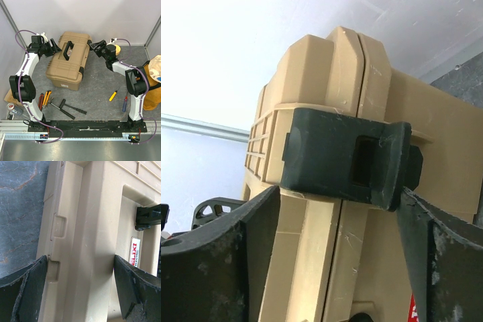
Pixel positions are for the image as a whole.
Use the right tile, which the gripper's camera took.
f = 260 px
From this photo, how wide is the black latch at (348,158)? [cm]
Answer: 5 centimetres
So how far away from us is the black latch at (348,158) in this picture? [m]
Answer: 0.16 metres
